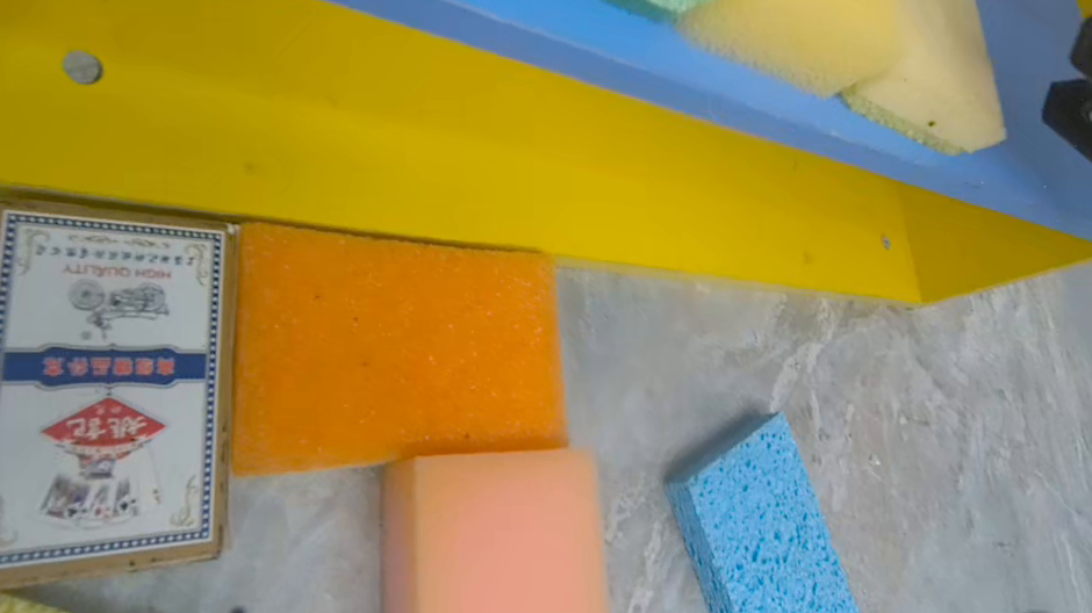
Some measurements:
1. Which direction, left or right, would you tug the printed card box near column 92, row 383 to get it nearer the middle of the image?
right
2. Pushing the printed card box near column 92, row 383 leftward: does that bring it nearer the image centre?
no
